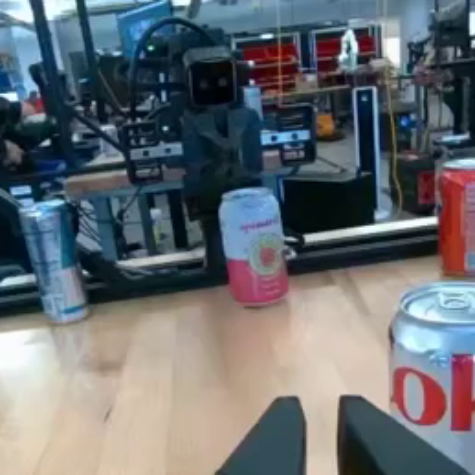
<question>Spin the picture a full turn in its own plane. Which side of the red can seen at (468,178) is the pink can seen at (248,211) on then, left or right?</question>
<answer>left</answer>
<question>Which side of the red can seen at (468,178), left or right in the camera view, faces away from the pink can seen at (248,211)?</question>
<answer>right</answer>
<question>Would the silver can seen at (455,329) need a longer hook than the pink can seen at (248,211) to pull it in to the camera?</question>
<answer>no</answer>
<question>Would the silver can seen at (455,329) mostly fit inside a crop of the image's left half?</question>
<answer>no</answer>
